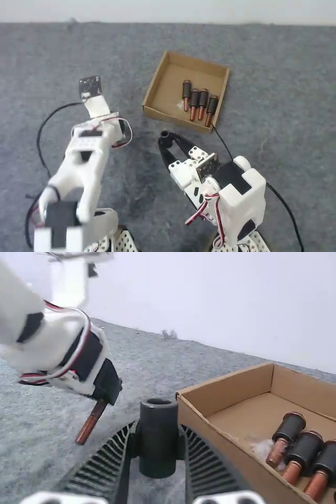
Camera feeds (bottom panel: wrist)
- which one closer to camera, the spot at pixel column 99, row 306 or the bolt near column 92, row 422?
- The bolt near column 92, row 422 is closest.
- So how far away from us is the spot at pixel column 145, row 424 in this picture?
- I'd estimate 11.6 cm.
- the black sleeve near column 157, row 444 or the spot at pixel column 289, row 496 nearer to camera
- It's the black sleeve near column 157, row 444.
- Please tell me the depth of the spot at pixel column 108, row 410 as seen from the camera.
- The depth is 28.6 cm.
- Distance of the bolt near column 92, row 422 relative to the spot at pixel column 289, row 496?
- Estimated: 16.4 cm.
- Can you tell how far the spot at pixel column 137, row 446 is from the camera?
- 11.9 cm.
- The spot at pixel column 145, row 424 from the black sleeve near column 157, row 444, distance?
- ~1.1 cm
